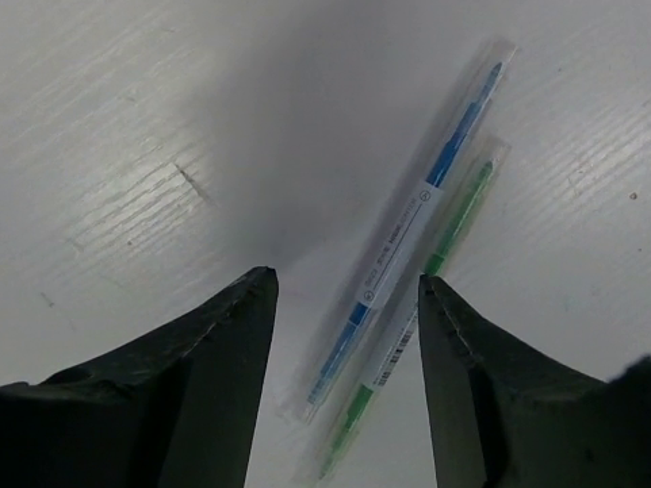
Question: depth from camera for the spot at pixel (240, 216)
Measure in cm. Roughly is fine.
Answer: 18 cm

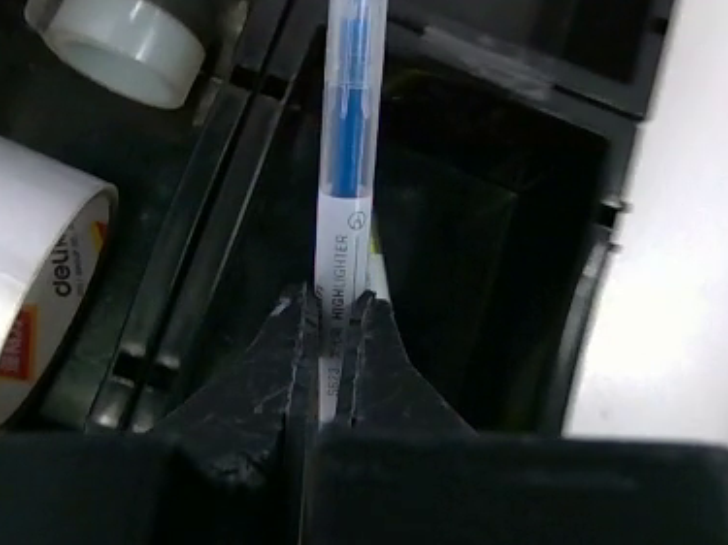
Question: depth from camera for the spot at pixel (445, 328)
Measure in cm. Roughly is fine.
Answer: 30 cm

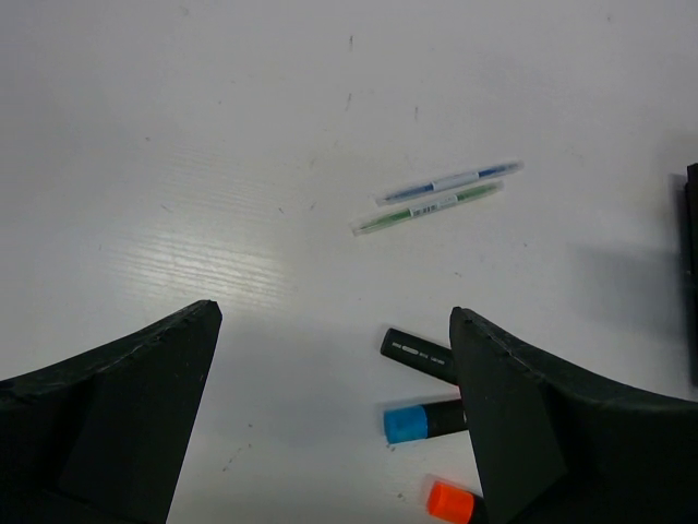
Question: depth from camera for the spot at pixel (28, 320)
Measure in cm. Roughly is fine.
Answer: 31 cm

